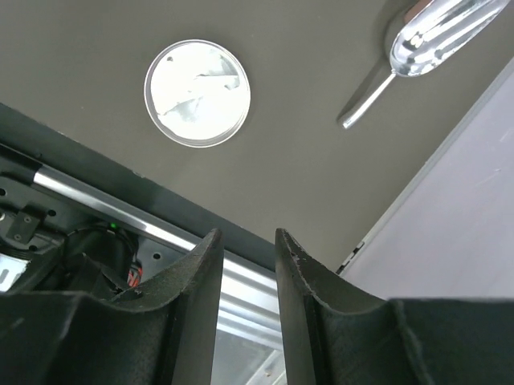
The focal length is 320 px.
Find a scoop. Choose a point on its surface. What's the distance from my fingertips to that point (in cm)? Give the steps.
Where the fingertips would meet: pixel (249, 238), depth ≈ 14.9 cm
Scoop: pixel (429, 32), depth ≈ 26.8 cm
Forward = object depth − fingertip depth = 26.8 − 14.9 = 11.9 cm
Right of the fingertips ≈ 15.2 cm
Down from the fingertips ≈ -16.0 cm
Straight-line distance = √(forward² + right² + down²) = √(11.9² + 15.2² + (-16.0)²) = 25.1 cm
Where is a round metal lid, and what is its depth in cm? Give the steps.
Location: (197, 87)
Edge pixels: (197, 40), (197, 147)
Size in the image = 147 − 40 = 107 px
Physical size ≈ 8.7 cm
Depth = focal length × physical size / size in the image = 320 × 8.7 / 107 = 26.0 cm
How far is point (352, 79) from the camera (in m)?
0.294
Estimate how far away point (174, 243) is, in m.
0.318
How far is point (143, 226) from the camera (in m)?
0.303
